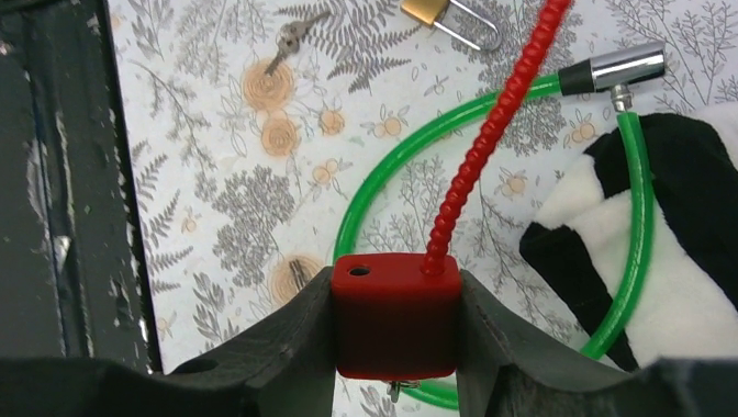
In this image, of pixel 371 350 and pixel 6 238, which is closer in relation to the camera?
pixel 371 350

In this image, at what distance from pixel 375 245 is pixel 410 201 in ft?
0.127

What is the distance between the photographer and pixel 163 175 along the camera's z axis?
1.180 ft

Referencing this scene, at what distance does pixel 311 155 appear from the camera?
13.49 inches

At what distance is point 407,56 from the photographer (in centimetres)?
34.1

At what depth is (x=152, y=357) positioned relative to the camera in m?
0.343

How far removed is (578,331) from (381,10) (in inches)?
10.32

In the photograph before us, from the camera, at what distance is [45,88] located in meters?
0.384

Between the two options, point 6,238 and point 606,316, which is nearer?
point 606,316

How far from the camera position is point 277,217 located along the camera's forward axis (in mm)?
341

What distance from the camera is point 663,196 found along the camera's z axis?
263mm

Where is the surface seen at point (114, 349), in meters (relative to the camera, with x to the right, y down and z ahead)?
(-0.181, 0.101, 0.346)

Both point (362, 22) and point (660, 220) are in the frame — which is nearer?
point (660, 220)

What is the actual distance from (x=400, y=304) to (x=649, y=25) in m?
0.307

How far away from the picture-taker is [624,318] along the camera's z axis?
26.9 cm

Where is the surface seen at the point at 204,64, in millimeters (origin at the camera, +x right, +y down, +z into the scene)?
(-122, -108, 366)

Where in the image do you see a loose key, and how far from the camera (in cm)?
(287, 38), 35.6 cm

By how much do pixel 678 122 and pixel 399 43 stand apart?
189 millimetres
